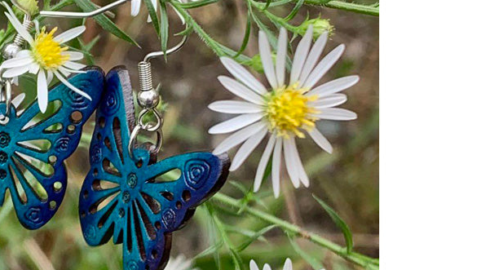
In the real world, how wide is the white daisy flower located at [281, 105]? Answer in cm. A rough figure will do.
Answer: 2cm.
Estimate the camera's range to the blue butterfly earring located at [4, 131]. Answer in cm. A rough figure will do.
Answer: 16cm.
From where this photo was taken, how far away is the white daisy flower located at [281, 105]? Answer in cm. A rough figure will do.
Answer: 17cm.
